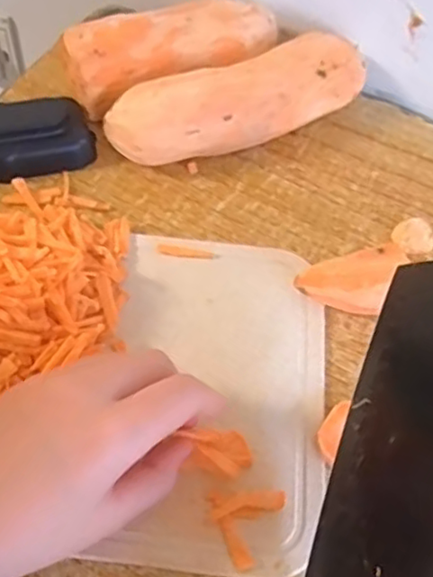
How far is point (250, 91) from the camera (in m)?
0.341
